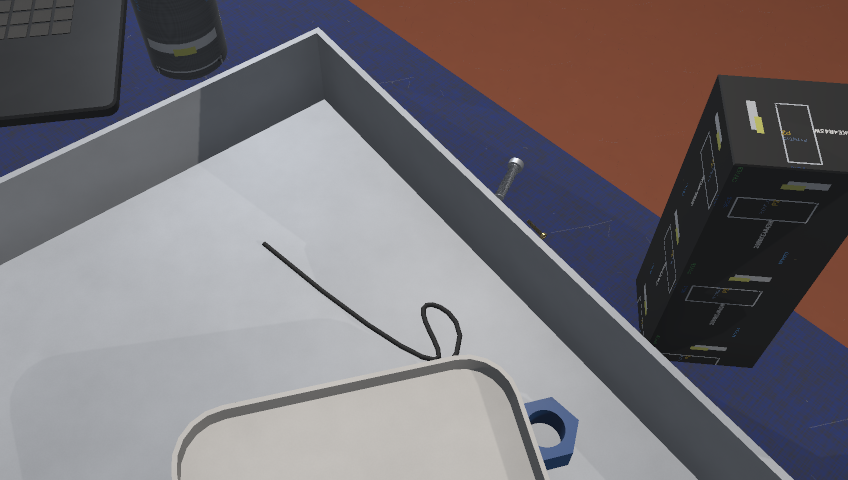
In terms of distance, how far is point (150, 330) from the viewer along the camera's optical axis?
577 mm

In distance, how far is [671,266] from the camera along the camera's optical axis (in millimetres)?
511

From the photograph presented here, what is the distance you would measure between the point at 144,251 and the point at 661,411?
0.382m

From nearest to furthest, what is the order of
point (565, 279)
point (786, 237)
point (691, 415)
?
1. point (786, 237)
2. point (691, 415)
3. point (565, 279)

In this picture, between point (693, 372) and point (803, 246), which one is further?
point (693, 372)

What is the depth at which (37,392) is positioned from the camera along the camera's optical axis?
54.9 cm

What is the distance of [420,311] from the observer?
589 millimetres

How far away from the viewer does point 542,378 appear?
22.01 inches

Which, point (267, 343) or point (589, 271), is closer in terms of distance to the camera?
point (267, 343)

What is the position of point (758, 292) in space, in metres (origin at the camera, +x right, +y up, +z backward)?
(0.199, -0.031, -0.494)

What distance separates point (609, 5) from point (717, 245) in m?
1.807

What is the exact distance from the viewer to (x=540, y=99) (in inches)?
76.01

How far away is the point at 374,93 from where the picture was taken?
622mm

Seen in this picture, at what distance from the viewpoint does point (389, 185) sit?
0.657m

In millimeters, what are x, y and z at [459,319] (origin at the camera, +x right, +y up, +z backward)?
(25, -56, -585)

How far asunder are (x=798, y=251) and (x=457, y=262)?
24.0cm

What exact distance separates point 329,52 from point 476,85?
133.6cm

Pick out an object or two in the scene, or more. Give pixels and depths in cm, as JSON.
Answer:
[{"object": "box", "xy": [747, 220], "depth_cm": 44.1}]
